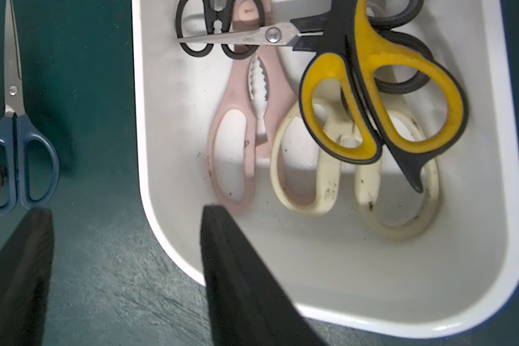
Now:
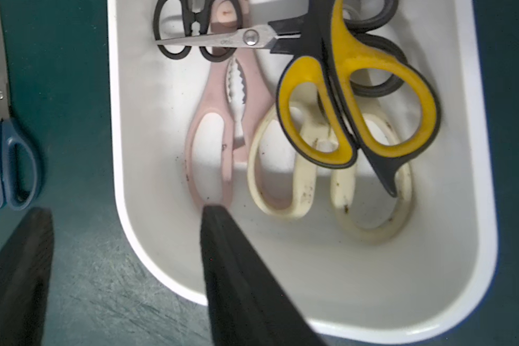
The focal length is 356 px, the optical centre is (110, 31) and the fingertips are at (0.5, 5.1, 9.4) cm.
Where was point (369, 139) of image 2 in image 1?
[394, 136]
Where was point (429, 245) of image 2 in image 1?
[457, 243]
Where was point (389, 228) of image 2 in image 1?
[415, 226]
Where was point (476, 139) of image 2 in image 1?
[505, 135]
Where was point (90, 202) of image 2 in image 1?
[114, 196]
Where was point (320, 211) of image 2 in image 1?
[343, 207]
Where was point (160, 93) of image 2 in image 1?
[182, 90]
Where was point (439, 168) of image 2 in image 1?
[467, 165]
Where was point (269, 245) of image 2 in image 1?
[291, 242]
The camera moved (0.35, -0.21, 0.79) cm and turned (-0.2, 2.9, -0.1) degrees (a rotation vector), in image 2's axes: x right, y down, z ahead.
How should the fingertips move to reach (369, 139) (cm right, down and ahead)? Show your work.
Match in image 1: (394, 136)
Lens distortion: small
Without the rotation = (394, 136) rotated by (0.2, -2.9, 0.1) degrees = (365, 131)
Shift in y = 131 − 139 = -8 px, too small to triangulate
Depth ≈ 18.0 cm
Right of the camera ≈ 13.1 cm
Down from the camera ≈ 5.1 cm
Offset = (right, down, depth) − fingertips = (13.1, 5.1, 18.0) − (0.5, 5.1, 9.4) = (12.6, 0.0, 8.6) cm
Between the fingers? no
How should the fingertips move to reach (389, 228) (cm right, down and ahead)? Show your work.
Match in image 1: (415, 226)
Lens distortion: small
Without the rotation = (415, 226) rotated by (0.2, -2.9, 0.1) degrees = (384, 217)
Shift in y = 217 − 228 = -11 px
Pixels from centre = 217 − 31 = 186 px
Depth = (focal length × move down − pixels from centre × move ahead) / shift = (356 × (-0.21) − 186 × 0.79) / (-11) = (-74.76 − 146.94) / (-11) = -221.7 / (-11) = 20.2 cm
Right of the camera ≈ 15.8 cm
Down from the camera ≈ 10.5 cm
Offset = (right, down, depth) − fingertips = (15.8, 10.5, 20.2) − (0.5, 5.1, 9.4) = (15.3, 5.4, 10.8) cm
Between the fingers? no
